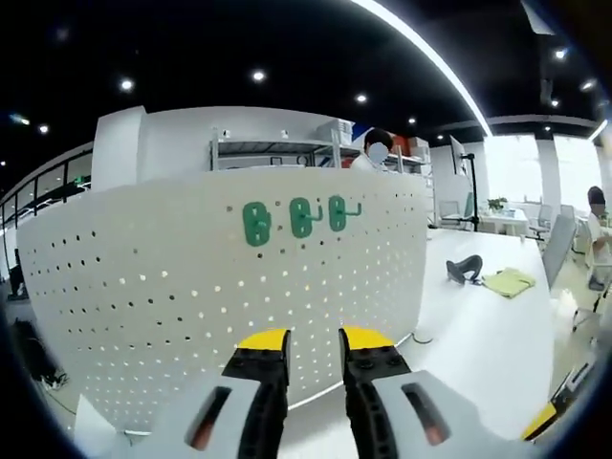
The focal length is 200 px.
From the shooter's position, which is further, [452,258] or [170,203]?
[452,258]

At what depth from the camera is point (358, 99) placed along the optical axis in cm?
290.3

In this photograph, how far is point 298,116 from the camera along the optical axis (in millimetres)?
2832

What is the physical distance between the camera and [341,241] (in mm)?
260

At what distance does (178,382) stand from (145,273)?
0.490 ft

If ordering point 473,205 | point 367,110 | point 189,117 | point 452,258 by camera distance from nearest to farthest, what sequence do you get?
point 452,258 → point 473,205 → point 189,117 → point 367,110

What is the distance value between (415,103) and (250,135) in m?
3.141

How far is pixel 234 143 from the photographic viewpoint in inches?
74.29

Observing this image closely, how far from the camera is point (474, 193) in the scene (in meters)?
1.417

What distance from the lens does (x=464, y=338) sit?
33.3 cm

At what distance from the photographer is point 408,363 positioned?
320 millimetres

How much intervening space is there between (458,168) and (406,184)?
166.1 cm

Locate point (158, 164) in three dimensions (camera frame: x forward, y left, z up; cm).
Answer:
(187.0, 189.3, 85.9)

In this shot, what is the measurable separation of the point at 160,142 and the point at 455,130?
6.111 meters

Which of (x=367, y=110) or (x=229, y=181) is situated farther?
(x=367, y=110)

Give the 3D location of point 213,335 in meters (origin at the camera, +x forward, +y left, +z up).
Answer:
(0.186, 0.108, -0.112)

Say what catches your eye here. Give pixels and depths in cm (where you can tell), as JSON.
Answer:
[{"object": "white pegboard mounting plate", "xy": [172, 288], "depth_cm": 16.1}, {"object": "yellow cloth", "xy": [509, 281]}, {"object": "cable", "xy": [421, 342]}]

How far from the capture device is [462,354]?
288 mm
